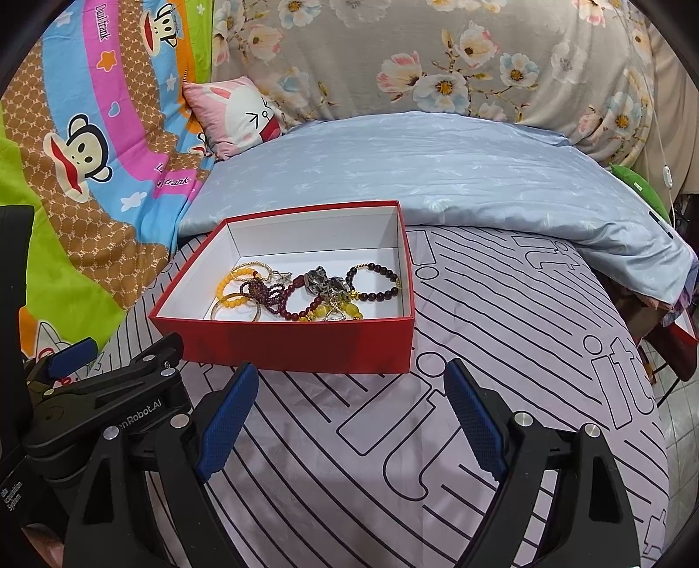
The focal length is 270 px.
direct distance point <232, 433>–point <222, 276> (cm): 27.7
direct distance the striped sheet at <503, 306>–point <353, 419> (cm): 17.9
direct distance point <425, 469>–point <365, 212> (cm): 26.6
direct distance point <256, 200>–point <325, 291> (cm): 25.9
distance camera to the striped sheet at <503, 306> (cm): 24.1
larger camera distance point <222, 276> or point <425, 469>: point <222, 276>
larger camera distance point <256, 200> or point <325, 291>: point <256, 200>
